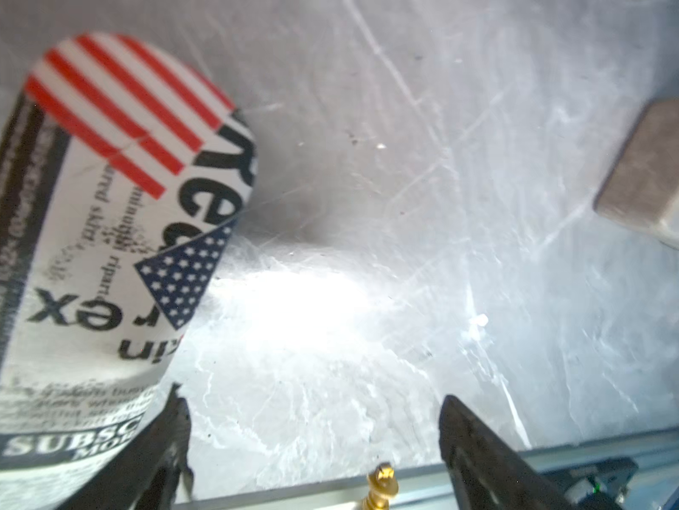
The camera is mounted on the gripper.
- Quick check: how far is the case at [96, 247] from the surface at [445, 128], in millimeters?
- About 142 millimeters
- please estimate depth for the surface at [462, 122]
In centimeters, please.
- About 13.8 centimeters
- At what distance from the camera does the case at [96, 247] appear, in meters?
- About 0.077 meters
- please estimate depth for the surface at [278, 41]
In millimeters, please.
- About 100 millimeters
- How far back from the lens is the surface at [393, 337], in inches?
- About 6.7 inches
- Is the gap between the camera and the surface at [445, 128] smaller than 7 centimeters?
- No
